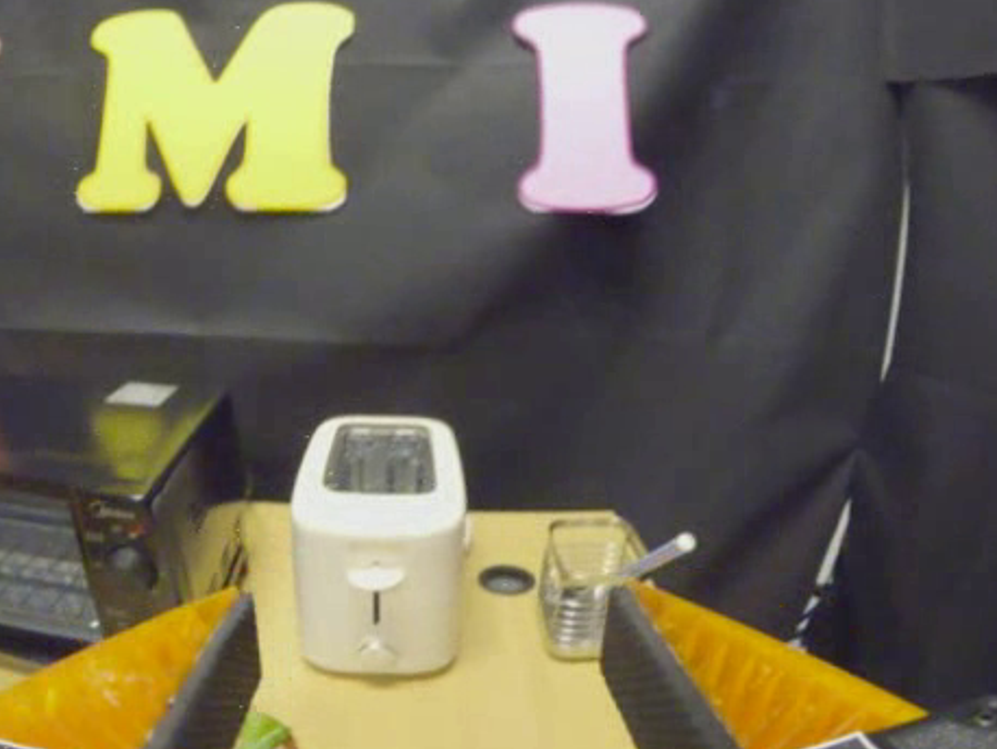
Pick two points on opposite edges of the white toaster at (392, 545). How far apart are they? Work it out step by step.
Actual span ≈ 13.0 cm
Edges: (292, 545), (469, 545)
Span in the image = 469 − 292 = 177 px
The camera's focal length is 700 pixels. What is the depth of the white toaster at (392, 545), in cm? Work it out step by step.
Depth = focal length × actual span ÷ span in the image = 700 × 13.0 ÷ 177 = 51.4 cm
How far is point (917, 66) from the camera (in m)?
0.653
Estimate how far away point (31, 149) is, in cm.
80.1
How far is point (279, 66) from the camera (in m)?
0.799
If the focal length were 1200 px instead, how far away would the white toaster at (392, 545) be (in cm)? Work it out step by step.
Depth = focal length × actual span ÷ span in the image = 1200 × 13.0 ÷ 177 = 88.1 cm
